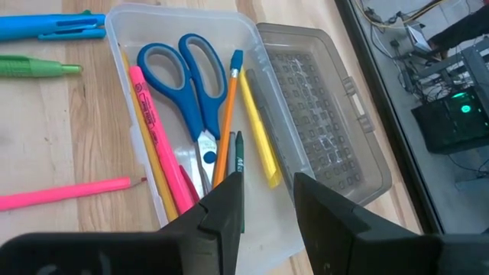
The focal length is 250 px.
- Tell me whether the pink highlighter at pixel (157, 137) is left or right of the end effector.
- Left.
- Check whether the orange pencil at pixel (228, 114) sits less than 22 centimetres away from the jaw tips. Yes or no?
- Yes.
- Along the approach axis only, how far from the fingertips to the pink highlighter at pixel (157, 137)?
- 7.9 centimetres.
